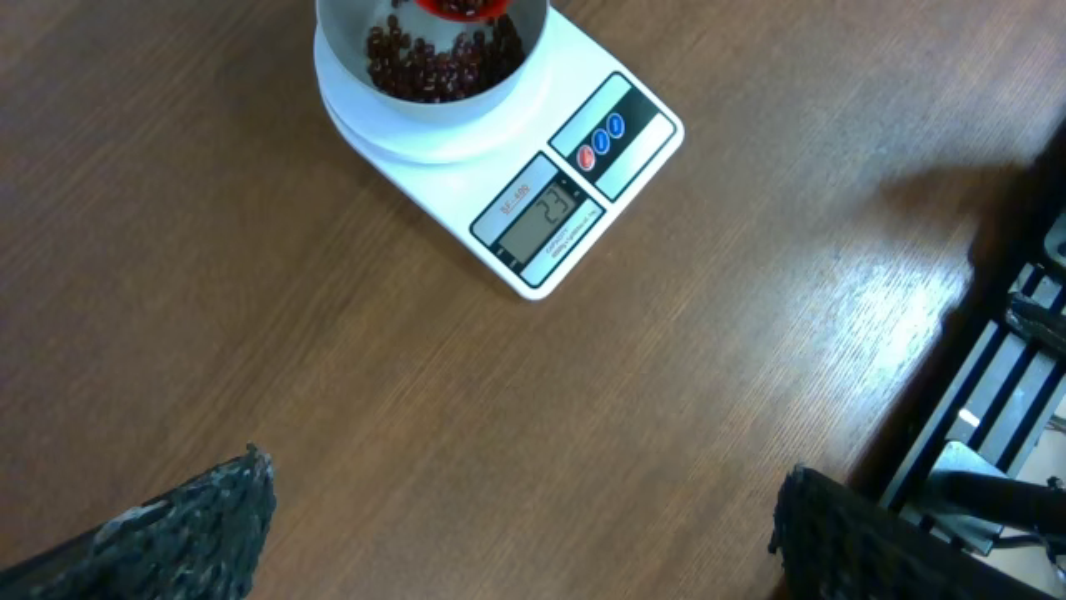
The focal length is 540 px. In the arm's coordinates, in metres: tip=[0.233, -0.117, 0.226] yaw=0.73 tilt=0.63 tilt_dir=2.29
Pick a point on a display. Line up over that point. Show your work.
Display: at (553, 207)
Where the gripper would land: (526, 424)
Error right in the picture ≈ 0.015 m
Error up in the picture ≈ 0.131 m
Picture right, in the arm's axes = (cos(yaw), sin(yaw)) = (cos(0.73), sin(0.73)) = (0.745, 0.667)
Picture up, in the arm's axes = (-sin(yaw), cos(yaw)) = (-0.667, 0.745)
Move = error right × picture right + error up × picture up = 0.015 × (0.745, 0.667) + 0.131 × (-0.667, 0.745) = (-0.076, 0.108) m
Goal = tip + move = (0.233, -0.117) + (-0.076, 0.108) = (0.157, -0.009) m
Distance to move = √((-0.076)² + 0.108²) = 0.132 m
Already lined up (within 0.02 m)? 0.132 ≥ 0.02, so no
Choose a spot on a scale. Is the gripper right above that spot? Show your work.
Scale: at (527, 175)
Where the gripper would land: (526, 424)
Error right in the picture ≈ -0.002 m
Error up in the picture ≈ 0.149 m
Picture right, in the arm's axes = (cos(yaw), sin(yaw)) = (cos(0.73), sin(0.73)) = (0.745, 0.667)
Picture up, in the arm's axes = (-sin(yaw), cos(yaw)) = (-0.667, 0.745)
Move = error right × picture right + error up × picture up = -0.002 × (0.745, 0.667) + 0.149 × (-0.667, 0.745) = (-0.101, 0.110) m
Goal = tip + move = (0.233, -0.117) + (-0.101, 0.110) = (0.132, -0.007) m
Distance to move = √((-0.101)² + 0.110²) = 0.149 m
Lined up (within 0.02 m)? 0.149 ≥ 0.02, so no
